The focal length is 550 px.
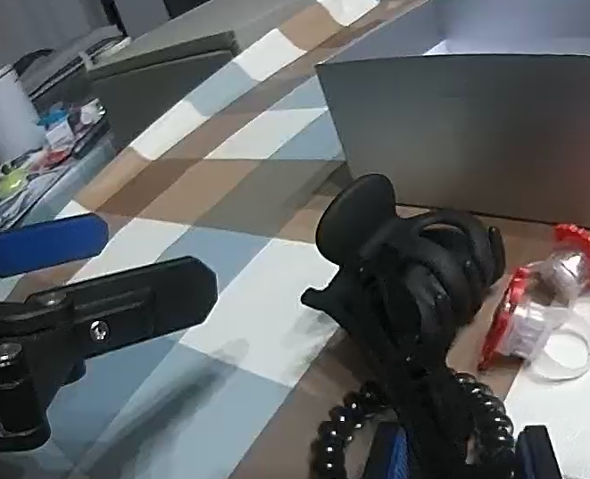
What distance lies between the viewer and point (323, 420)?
0.15m

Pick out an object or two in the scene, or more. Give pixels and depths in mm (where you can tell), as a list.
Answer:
- black coiled hair tie [345, 426]
- silver open box [576, 135]: 151 mm

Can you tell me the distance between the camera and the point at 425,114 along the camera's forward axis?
187mm

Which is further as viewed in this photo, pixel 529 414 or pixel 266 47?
pixel 266 47

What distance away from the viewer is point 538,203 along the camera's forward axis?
0.18 metres

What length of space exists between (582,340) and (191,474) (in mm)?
122

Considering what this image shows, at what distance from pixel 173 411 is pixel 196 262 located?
6.3 cm

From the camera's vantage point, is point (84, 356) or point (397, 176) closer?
point (84, 356)

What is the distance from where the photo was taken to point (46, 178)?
883 mm

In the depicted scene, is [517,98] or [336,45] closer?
[517,98]

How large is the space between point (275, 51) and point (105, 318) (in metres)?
0.42

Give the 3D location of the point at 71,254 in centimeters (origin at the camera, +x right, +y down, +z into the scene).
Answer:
(-9.8, 0.4, 22.5)

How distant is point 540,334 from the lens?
0.13m

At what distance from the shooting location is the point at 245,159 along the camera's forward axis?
33.2 centimetres

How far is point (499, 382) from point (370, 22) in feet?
1.50

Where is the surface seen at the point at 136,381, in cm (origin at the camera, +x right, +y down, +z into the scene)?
(-6.3, 5.1, 20.2)

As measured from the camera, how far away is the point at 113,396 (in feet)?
0.66

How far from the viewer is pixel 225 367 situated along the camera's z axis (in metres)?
0.19
